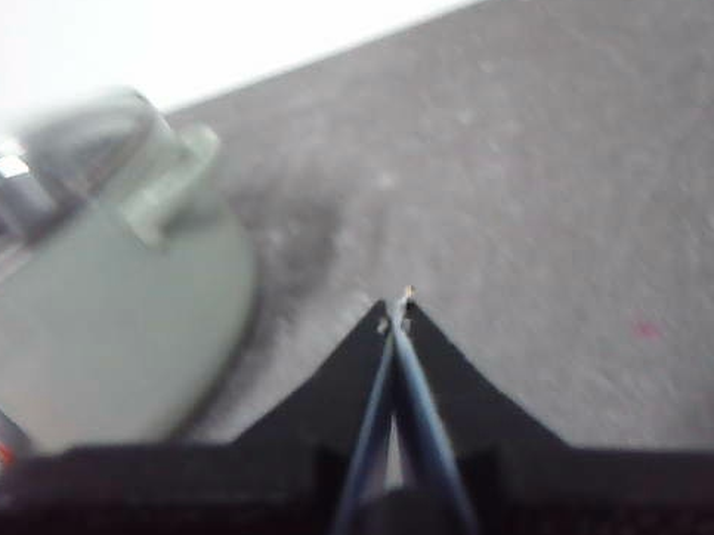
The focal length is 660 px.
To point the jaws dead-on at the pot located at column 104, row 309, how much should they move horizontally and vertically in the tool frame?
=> You'd move 0.133 metres left and 0.091 metres down.
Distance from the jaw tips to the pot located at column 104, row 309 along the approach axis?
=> Estimated 0.152 metres.
